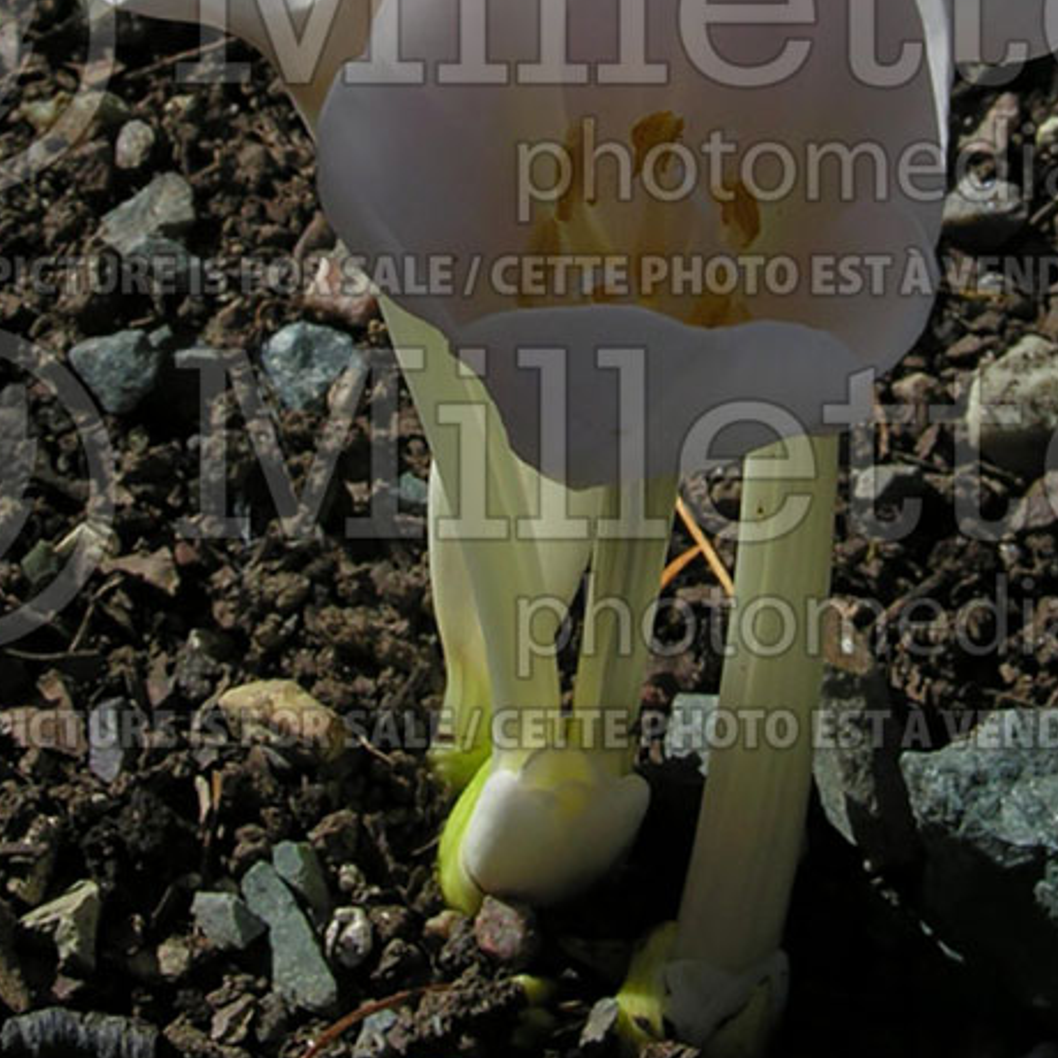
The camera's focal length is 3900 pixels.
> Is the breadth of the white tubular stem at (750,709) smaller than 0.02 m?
yep
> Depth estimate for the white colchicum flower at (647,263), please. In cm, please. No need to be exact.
34
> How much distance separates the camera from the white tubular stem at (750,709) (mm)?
347
